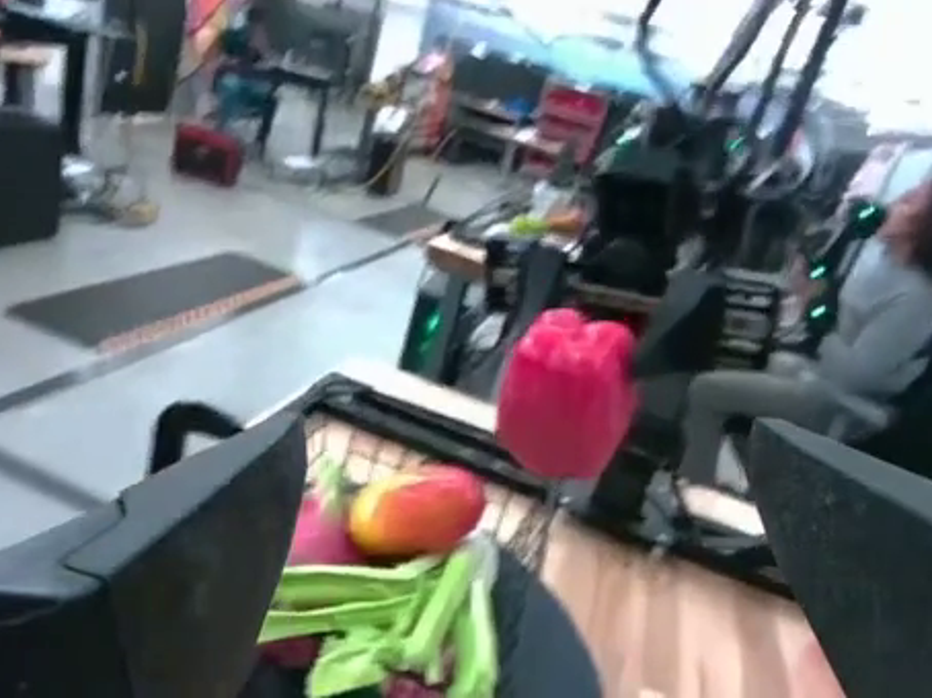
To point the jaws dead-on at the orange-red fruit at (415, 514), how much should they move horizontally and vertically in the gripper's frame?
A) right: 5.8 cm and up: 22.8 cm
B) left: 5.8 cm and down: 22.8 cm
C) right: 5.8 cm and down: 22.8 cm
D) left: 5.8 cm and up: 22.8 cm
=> B) left: 5.8 cm and down: 22.8 cm
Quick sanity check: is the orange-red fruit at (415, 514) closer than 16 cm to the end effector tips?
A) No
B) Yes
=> A) No
